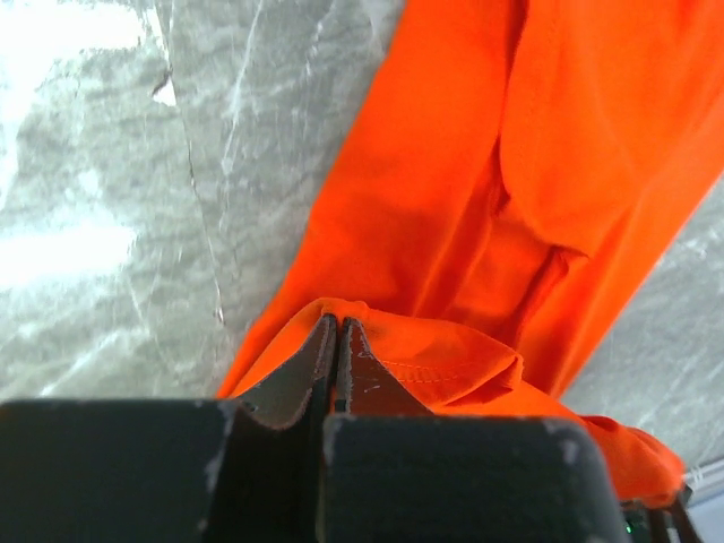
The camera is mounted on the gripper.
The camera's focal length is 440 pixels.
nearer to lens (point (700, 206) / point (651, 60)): point (651, 60)
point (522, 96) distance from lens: 199 mm
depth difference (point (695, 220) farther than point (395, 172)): 95 mm
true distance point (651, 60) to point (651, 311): 192 mm
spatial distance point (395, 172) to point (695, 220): 235 mm
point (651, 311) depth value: 332 mm
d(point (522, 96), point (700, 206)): 189 mm
